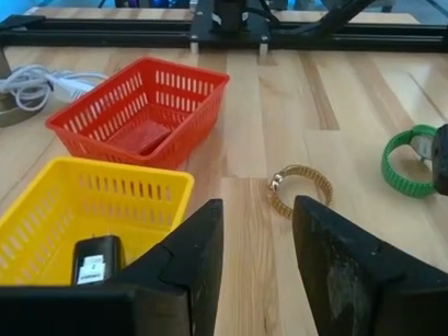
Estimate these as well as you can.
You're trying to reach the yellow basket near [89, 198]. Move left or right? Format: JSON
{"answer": "left"}
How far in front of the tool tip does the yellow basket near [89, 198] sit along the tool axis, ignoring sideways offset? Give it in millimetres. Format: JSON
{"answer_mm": 155}
